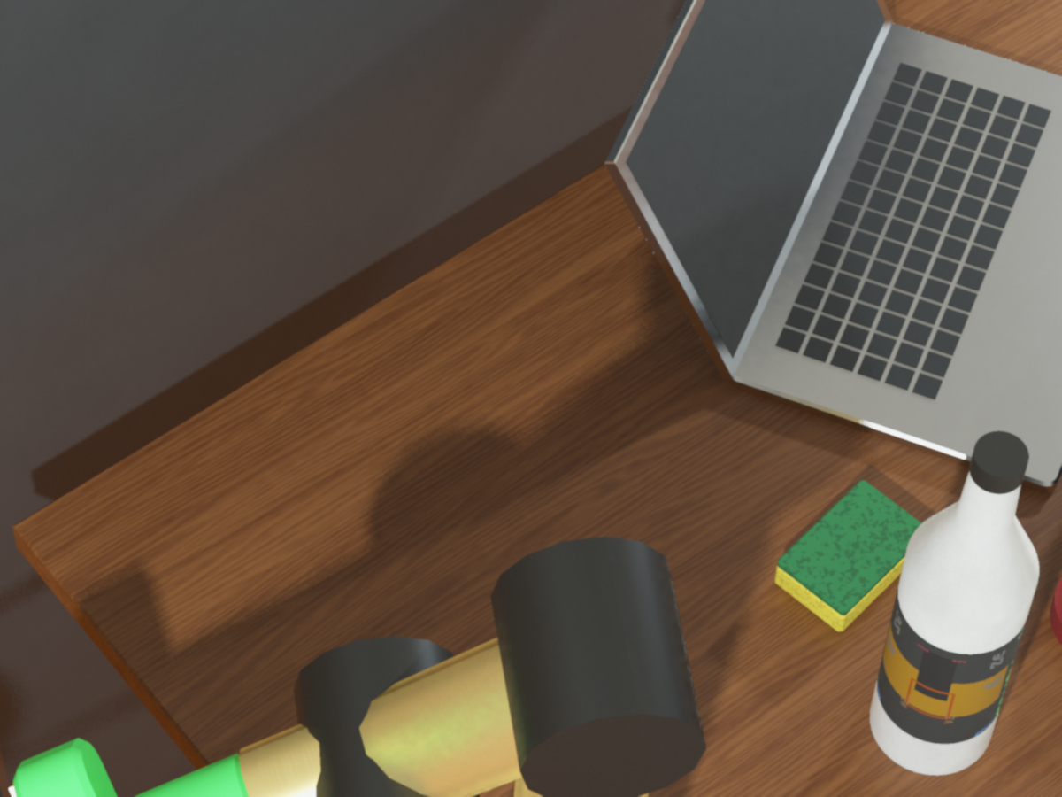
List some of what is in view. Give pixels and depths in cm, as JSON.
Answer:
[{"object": "bottle", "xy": [958, 619], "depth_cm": 180.0}, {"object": "laptop", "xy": [859, 220], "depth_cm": 217.5}]

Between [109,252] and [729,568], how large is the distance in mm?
447

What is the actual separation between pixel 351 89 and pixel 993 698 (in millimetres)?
590

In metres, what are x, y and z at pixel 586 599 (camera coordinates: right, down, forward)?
(0.026, 0.094, 1.499)

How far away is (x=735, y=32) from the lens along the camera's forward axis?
208.6cm

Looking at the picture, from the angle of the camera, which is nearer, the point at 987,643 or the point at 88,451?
the point at 987,643

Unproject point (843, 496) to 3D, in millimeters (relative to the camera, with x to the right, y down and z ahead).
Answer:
(199, 62, 2035)

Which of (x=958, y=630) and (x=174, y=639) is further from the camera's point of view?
(x=174, y=639)

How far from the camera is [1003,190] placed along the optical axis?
2191 millimetres

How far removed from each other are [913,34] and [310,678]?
818 mm

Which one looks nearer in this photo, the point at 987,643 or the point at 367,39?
the point at 987,643

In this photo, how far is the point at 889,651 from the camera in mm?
1889

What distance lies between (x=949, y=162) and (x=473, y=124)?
332mm

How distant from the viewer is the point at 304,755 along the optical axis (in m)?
1.65

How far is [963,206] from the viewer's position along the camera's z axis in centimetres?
218.2

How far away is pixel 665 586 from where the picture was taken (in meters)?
1.53

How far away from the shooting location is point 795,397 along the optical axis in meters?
2.09

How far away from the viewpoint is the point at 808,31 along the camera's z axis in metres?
2.17
